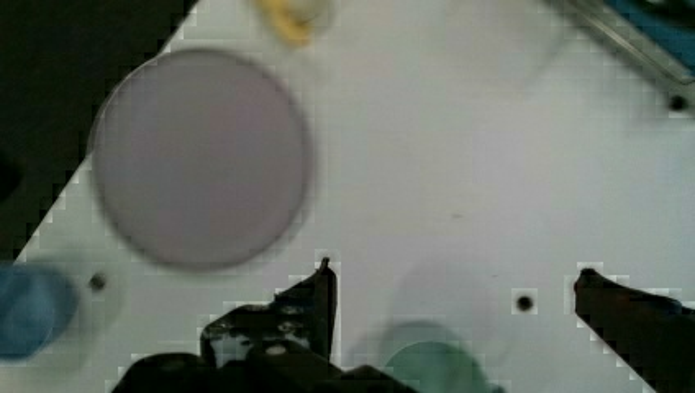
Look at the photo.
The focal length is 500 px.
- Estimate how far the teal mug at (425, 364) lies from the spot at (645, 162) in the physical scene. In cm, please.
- 34.4 cm
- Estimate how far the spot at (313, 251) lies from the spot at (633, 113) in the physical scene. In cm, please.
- 40.2 cm
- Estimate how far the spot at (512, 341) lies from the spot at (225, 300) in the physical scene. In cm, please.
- 33.3 cm
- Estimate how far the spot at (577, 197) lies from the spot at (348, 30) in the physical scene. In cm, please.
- 32.5 cm
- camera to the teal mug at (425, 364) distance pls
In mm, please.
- 571 mm
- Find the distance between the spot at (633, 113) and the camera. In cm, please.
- 58.8 cm
